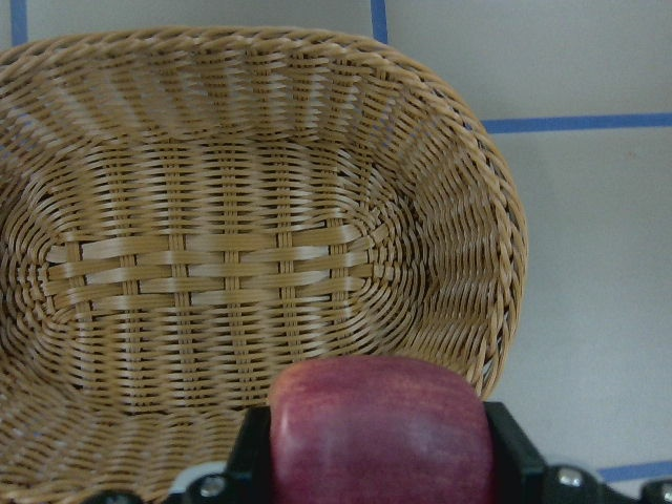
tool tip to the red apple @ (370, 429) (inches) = 1.3
